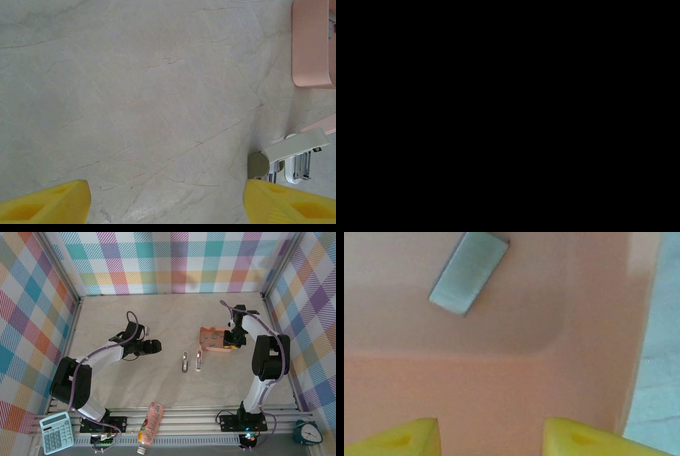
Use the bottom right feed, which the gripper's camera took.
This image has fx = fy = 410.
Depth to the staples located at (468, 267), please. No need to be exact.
Around 12 centimeters
